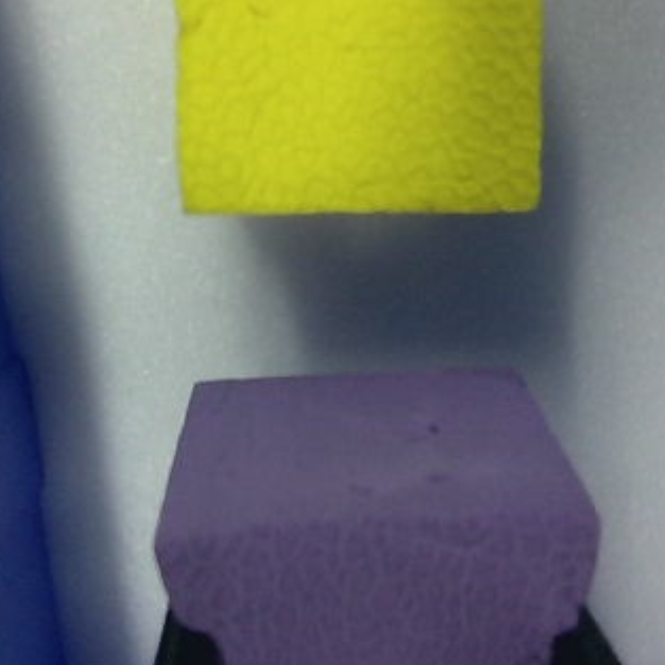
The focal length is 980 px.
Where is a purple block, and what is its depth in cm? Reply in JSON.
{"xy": [378, 538], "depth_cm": 12.8}
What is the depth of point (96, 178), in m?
0.228
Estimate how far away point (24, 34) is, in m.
0.222
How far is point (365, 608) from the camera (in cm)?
13.1
